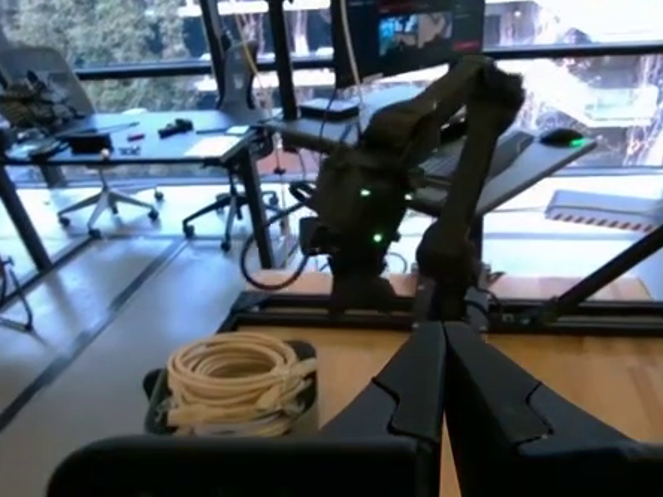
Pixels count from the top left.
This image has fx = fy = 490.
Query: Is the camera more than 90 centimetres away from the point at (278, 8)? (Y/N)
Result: Y
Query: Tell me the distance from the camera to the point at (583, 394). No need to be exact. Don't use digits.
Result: sixty-two centimetres
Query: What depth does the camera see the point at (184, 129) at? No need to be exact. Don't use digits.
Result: two hundred twenty-seven centimetres
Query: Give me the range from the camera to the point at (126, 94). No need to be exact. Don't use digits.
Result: three hundred sixty-four centimetres
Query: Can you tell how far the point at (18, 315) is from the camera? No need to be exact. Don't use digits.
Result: two hundred fifty-two centimetres
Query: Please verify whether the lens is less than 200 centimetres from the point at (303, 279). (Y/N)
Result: Y
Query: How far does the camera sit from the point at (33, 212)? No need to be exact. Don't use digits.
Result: three hundred sixty-two centimetres
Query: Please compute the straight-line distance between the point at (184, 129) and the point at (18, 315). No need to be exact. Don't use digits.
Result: one hundred twenty-three centimetres
